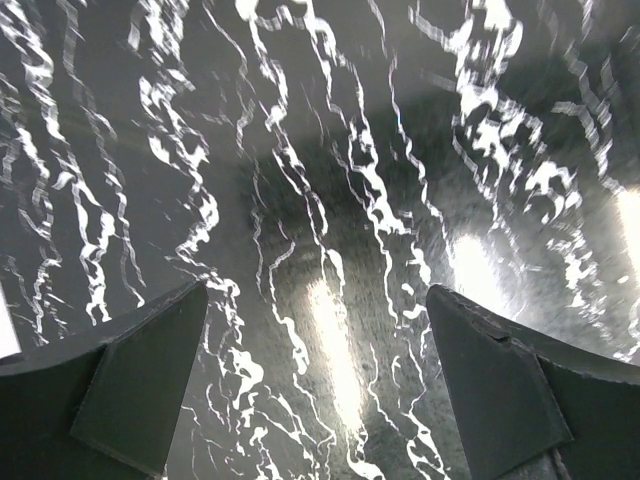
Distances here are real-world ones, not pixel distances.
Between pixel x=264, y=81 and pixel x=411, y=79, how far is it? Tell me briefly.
Close to 12.6 centimeters.
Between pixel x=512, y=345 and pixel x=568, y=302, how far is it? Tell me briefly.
Close to 27.3 centimeters.
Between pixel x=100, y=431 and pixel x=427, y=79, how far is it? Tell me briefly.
Close to 32.4 centimeters.
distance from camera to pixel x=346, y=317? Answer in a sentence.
I'd estimate 34.3 centimeters.
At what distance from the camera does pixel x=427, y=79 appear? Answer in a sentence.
Pixel x=427, y=79 sits about 31.9 centimeters away.
